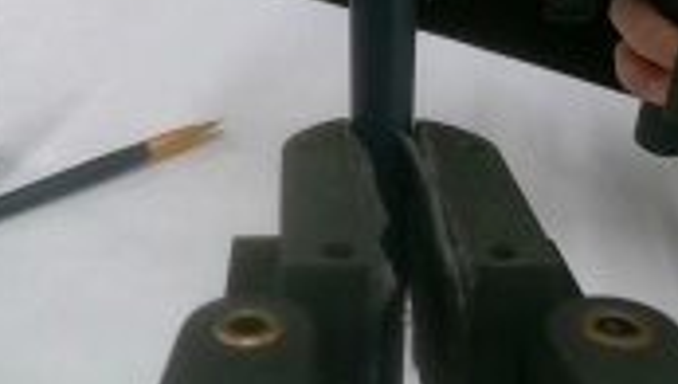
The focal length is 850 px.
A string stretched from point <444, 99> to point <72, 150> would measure 0.19 m.
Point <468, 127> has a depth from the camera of 0.41 m.
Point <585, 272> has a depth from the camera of 0.33 m.
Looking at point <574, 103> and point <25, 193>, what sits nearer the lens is point <25, 193>.
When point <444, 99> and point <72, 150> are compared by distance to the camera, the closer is point <72, 150>.
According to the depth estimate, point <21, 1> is 0.40 m from the camera.
